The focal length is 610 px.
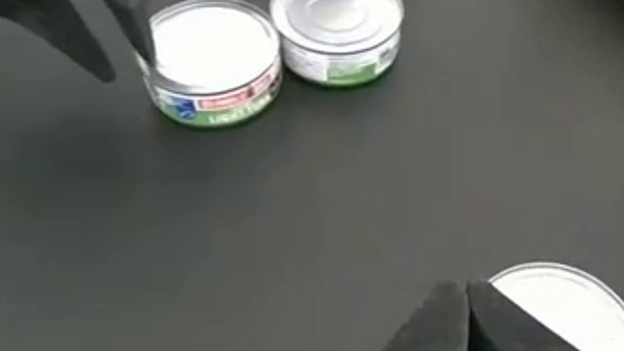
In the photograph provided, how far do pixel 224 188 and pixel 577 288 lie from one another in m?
0.200

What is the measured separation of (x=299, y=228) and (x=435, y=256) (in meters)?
0.076

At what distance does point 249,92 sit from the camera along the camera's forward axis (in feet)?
1.223

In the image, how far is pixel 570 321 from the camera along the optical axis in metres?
0.266

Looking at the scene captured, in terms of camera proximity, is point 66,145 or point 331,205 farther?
point 66,145

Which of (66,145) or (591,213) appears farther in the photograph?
(66,145)

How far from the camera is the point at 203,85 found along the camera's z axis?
0.365 meters

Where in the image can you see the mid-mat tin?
[570, 325]

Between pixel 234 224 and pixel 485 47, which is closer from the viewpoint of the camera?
pixel 234 224

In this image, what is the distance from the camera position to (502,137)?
374mm

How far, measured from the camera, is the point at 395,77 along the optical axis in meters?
0.409

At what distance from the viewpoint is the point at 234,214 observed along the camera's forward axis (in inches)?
13.76

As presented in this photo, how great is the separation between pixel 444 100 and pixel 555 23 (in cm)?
12.3

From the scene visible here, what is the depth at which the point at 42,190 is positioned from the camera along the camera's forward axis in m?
0.365

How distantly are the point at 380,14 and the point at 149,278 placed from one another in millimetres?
215

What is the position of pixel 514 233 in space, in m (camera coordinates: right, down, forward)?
(0.114, 0.033, 0.333)

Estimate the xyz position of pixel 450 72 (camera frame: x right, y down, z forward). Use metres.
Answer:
(0.095, -0.070, 0.410)

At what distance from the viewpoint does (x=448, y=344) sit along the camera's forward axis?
0.075 meters
